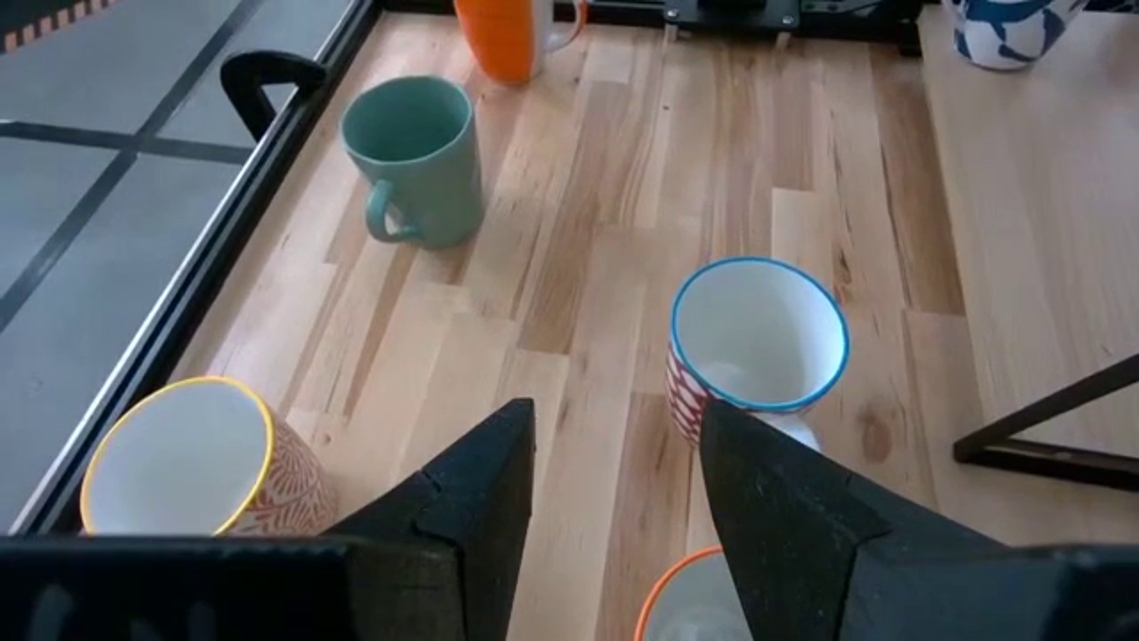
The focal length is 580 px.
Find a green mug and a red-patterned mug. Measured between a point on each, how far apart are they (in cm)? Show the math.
Green mug: at (410, 136), depth ≈ 43.4 cm
Red-patterned mug: at (760, 337), depth ≈ 31.5 cm
Offset in the image plane ≈ 27.1 cm
Depth offset = 43.4 - 31.5 = 11.9 cm
Straight-line distance = √(offset in the image plane² + depth offset²) = √(27.1² + 11.9²) = 29.6 cm
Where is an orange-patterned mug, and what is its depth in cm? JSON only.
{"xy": [203, 469], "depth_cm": 26.5}
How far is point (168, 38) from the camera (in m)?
2.033
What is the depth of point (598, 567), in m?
0.325
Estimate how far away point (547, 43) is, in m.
0.539
